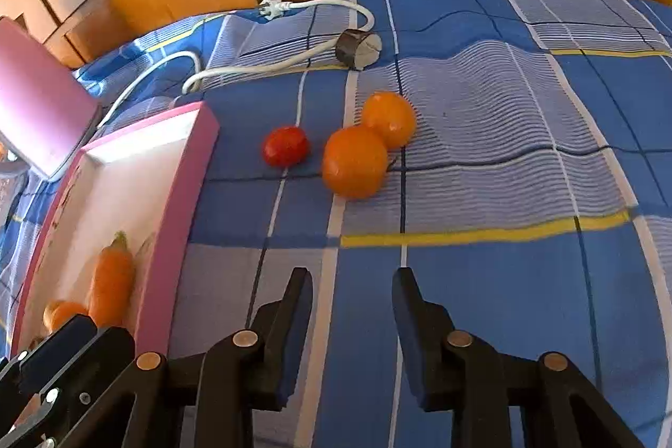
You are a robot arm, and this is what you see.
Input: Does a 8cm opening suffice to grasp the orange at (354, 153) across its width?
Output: Yep.
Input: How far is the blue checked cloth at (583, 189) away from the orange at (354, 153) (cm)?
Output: 12.8cm.
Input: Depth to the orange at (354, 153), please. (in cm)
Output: 16.5cm.
